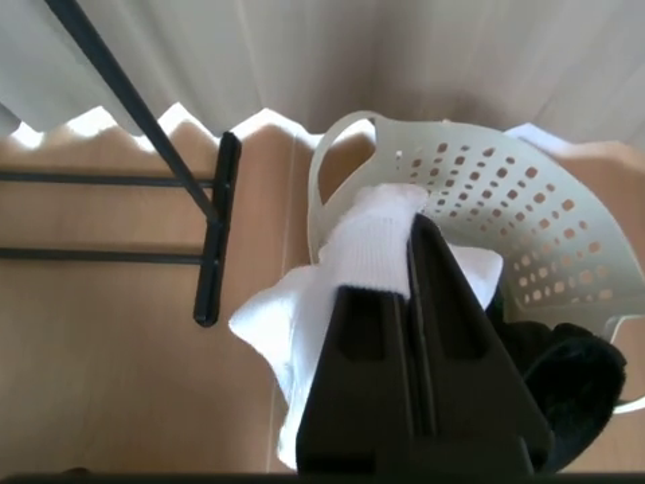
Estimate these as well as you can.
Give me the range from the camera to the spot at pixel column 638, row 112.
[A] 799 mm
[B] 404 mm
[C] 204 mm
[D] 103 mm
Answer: A
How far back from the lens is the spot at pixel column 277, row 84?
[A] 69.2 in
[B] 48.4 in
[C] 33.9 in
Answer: C
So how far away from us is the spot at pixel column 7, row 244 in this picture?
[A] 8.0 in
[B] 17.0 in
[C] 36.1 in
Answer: C
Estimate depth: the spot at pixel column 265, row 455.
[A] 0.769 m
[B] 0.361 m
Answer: A
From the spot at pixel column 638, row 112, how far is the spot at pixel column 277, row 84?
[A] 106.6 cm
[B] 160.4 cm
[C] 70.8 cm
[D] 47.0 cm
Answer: C
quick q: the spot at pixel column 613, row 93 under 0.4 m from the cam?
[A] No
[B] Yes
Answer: A
